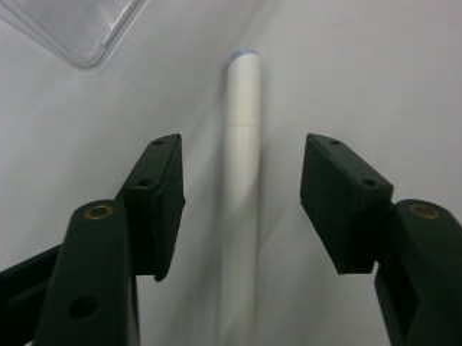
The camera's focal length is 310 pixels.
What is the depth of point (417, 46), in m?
0.124
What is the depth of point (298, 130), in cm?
12.2
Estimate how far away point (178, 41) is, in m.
0.124
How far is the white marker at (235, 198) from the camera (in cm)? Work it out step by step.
Actual size: about 1.2 cm
Opposite edges: (222, 198), (257, 199)
Size in the image = sqrt((257 - 222)^2 + (199 - 198)^2) = 35 px
Distance from the camera = focal length * actual size / size in the image = 310 * 1.2 / 35 = 10.6 cm
